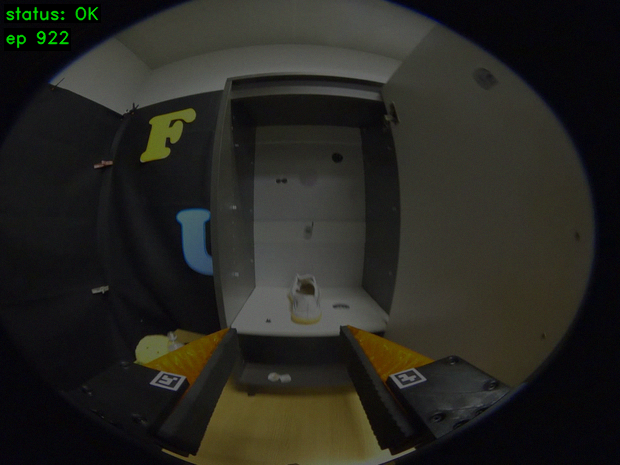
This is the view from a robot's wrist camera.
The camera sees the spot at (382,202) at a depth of 51.4cm.
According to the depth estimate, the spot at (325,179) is 65.2cm from the camera.
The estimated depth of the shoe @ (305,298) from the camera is 44.3cm.
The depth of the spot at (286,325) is 40.5cm.
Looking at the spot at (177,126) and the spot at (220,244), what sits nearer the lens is the spot at (220,244).
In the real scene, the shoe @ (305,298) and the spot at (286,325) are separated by 8.1cm, point to point.
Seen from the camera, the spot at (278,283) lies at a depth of 66.4cm.
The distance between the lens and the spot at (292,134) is 63.4cm.
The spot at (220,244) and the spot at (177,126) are 79.0cm apart.
